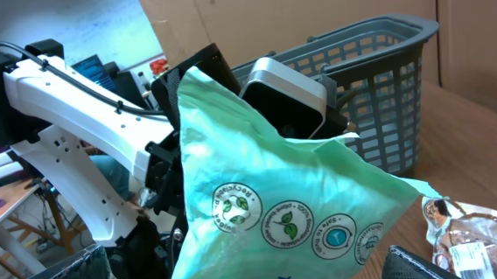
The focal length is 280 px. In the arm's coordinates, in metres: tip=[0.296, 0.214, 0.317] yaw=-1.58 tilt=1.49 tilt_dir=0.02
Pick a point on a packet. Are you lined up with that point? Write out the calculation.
Packet: pixel (294, 208)
Going straight down, the gripper lands at: (243, 260)
Offset right in the image ≈ 0.021 m
Offset up in the image ≈ -0.006 m (measured parallel to the ground, though from here the point appears above the landing spot)
Image right, in the arm's axes = (cos(yaw), sin(yaw)) = (cos(-1.58), sin(-1.58)) = (-0.009, -1.000)
Image up, in the arm's axes = (-sin(yaw), cos(yaw)) = (1.000, -0.009)
Move = offset right * image right + offset up * image up = 0.021 * (-0.009, -1.000) + (-0.006) * (1.000, -0.009) = (-0.006, -0.021) m
New position = tip + move = (0.296, 0.214) + (-0.006, -0.021) = (0.290, 0.193) m
Distance to move = sqrt((-0.006)^2 + (-0.021)^2) = 0.022 m
Lined up (within 0.02 m)? 0.022 >= 0.02, so no
